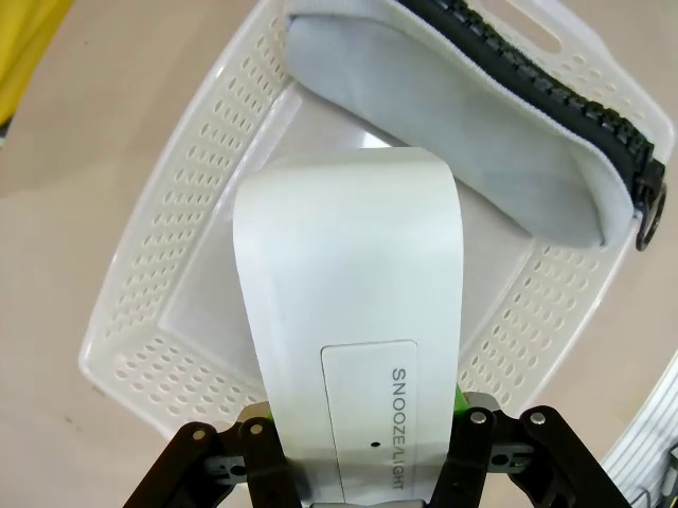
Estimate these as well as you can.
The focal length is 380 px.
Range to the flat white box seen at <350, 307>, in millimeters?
77 millimeters
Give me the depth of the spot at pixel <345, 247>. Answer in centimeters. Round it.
7 centimeters
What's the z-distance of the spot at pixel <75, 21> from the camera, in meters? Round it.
0.20 meters
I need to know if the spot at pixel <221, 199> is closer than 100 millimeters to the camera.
no
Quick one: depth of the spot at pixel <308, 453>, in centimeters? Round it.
9 centimeters
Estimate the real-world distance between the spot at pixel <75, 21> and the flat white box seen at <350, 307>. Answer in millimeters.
325 millimeters
